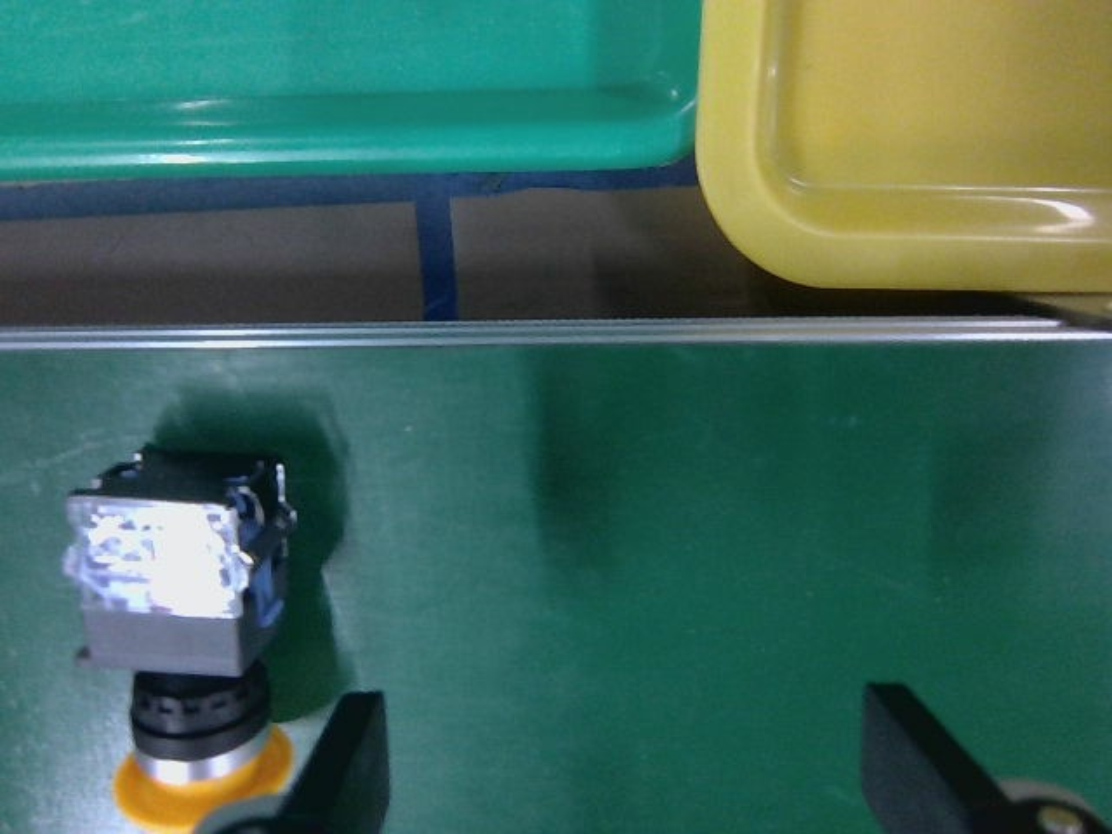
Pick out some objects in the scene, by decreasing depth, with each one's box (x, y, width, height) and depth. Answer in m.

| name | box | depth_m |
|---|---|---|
| green plastic tray | [0, 0, 700, 181] | 0.222 |
| yellow plastic tray | [697, 0, 415, 292] | 0.221 |
| green plastic tray | [0, 321, 1112, 513] | 0.186 |

